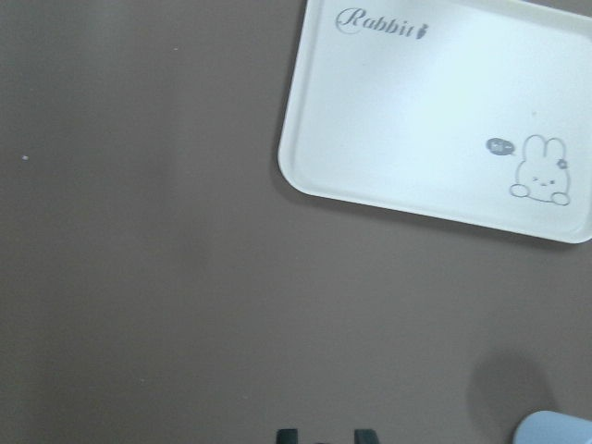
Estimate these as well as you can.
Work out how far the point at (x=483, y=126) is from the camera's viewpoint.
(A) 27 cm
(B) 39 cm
B
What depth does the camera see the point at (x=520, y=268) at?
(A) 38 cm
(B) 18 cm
A
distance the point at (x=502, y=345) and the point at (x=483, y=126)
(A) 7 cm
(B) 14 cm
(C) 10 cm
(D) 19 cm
D
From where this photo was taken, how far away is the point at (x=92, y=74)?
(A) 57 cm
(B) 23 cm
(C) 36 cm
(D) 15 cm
C
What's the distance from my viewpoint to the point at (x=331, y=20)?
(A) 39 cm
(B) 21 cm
A
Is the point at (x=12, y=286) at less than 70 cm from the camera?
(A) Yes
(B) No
A
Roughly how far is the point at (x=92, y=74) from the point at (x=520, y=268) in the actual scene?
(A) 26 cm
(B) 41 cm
B
